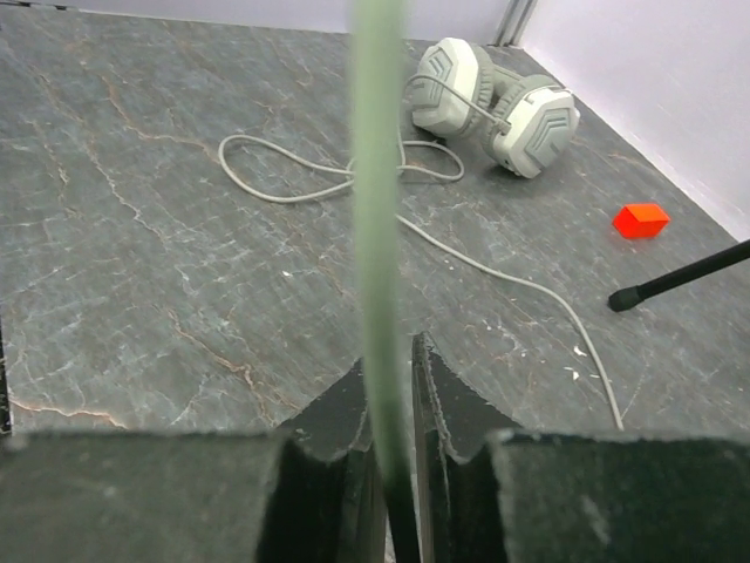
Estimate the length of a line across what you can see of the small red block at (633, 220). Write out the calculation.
Actual size ≈ 5.8 cm
Edge pixels: (613, 222), (669, 218)
Size in pixels = √((669 − 613)² + (222 − 218)²) = 56 px
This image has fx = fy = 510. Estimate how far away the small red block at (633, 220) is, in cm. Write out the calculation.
Distance from the camera = focal length × actual size ÷ size in pixels = 510 × 5.8 ÷ 56 = 52.8 cm
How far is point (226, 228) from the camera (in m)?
0.36
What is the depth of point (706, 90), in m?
0.63
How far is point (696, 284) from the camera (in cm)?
51.1
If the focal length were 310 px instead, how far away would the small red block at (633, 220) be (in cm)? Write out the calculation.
Distance from the camera = focal length × actual size ÷ size in pixels = 310 × 5.8 ÷ 56 = 32.1 cm
